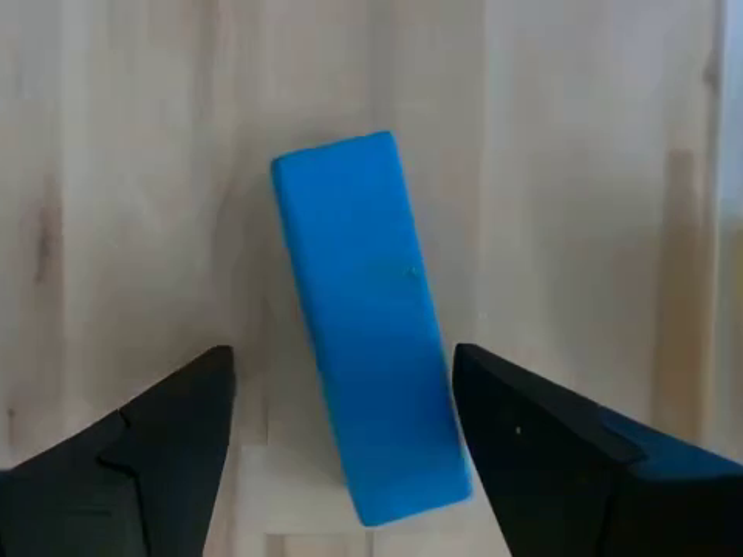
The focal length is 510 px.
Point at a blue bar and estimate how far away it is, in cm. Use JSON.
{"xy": [372, 324], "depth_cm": 9.9}
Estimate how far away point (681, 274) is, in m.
0.12
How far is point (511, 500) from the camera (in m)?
0.08
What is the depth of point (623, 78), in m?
0.12
